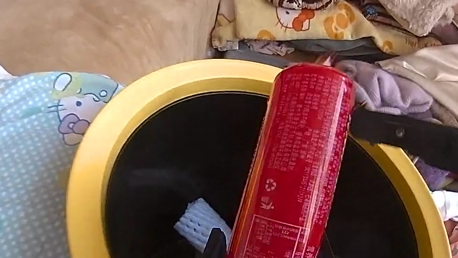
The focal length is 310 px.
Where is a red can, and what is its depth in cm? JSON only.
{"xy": [286, 201], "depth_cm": 9.0}
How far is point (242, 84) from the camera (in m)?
0.26
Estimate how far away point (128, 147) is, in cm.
18.0
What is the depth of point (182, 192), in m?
0.31
